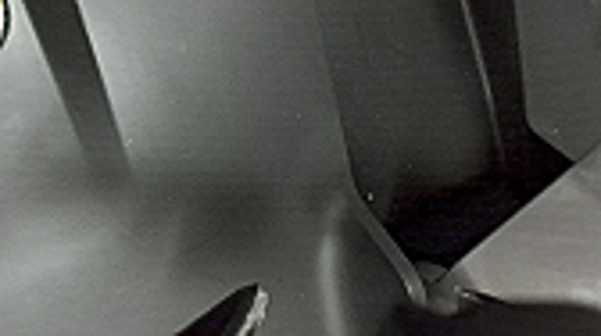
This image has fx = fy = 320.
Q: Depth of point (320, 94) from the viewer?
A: 19.8 cm
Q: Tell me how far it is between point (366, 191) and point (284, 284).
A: 9.7 cm
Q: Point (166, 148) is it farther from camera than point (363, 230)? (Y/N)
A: N
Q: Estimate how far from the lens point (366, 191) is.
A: 24.6 cm
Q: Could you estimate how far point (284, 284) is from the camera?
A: 19.2 cm
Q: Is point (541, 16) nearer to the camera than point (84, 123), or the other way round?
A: Point (84, 123)
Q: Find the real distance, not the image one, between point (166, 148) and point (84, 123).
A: 3.6 cm
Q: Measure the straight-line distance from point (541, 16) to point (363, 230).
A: 27.3 cm
